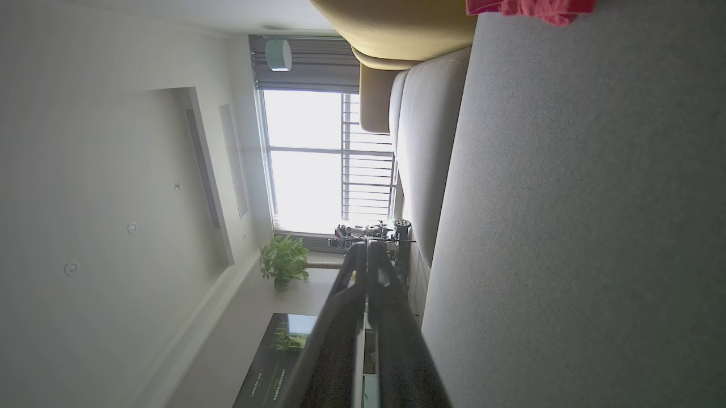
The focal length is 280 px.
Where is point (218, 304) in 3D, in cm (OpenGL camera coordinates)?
(-175.8, -93.4, -334.1)

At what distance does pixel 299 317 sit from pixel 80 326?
197.9 cm

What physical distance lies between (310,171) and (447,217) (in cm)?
417.0

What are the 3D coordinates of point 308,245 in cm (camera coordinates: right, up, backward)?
(-94.1, -31.2, -472.3)

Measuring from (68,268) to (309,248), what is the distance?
3130 millimetres

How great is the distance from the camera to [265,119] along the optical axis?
403.9cm

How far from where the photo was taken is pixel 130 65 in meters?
2.122

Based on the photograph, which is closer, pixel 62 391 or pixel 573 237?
pixel 573 237

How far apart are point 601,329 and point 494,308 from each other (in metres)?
0.110

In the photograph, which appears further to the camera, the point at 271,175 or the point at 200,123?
the point at 271,175

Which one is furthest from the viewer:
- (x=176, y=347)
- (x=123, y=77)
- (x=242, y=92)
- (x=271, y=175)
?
(x=271, y=175)

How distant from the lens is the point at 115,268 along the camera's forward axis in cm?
217.2

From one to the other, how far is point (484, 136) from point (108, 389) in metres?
3.158

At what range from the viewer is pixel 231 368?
2.826 m

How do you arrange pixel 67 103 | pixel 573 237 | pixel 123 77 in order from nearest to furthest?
pixel 573 237 < pixel 67 103 < pixel 123 77

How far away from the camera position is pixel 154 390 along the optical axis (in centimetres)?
237.4

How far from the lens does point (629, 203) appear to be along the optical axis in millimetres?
135

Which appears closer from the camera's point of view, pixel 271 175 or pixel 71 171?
pixel 71 171

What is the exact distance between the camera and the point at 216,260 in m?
3.708

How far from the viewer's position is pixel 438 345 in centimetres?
44.6

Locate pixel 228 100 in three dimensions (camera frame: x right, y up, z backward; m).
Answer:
(-1.762, 1.656, -3.605)

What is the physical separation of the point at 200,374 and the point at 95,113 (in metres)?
2.473

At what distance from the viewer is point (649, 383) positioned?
0.416ft
